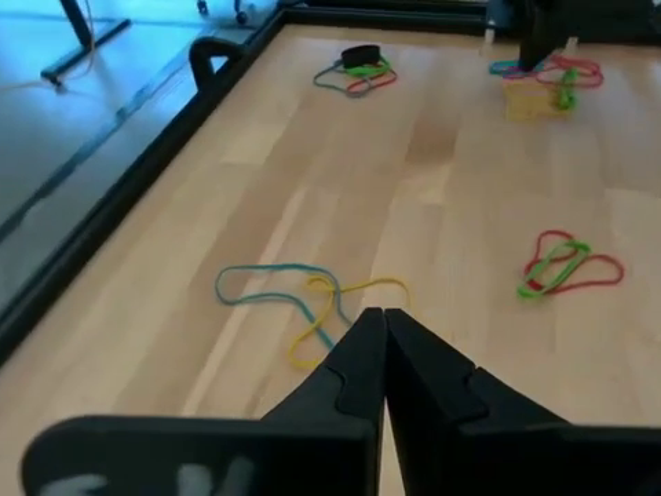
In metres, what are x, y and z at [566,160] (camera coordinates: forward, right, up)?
(0.445, 0.236, 0.087)

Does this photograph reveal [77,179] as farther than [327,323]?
Yes

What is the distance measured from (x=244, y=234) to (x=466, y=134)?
0.866 ft

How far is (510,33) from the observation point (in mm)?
614

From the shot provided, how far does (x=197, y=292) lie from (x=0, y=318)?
145 mm

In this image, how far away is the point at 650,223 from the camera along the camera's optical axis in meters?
0.381

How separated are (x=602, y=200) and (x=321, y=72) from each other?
0.375 meters

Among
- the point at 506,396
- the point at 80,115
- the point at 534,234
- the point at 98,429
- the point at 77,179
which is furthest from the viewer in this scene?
the point at 80,115

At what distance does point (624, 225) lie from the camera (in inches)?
15.01

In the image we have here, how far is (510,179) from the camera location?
0.429 meters

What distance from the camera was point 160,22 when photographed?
10.612 feet

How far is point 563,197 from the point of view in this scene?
0.408 metres

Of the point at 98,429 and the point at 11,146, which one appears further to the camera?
the point at 11,146

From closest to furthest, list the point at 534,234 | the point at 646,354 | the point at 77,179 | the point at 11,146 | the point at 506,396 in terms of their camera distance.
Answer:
the point at 506,396, the point at 646,354, the point at 534,234, the point at 77,179, the point at 11,146

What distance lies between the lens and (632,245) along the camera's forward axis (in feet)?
1.199

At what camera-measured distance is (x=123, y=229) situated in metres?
0.413

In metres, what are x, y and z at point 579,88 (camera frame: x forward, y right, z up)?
(0.533, 0.298, 0.191)

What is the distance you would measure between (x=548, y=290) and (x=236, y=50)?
49.1 centimetres

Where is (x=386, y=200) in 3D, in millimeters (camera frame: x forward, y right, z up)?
(420, 52, 44)

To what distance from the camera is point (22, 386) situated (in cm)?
31.0

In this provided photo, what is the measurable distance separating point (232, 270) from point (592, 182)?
34.3cm

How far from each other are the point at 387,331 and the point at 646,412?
10.78 inches

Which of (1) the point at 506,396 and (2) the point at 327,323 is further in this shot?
(2) the point at 327,323
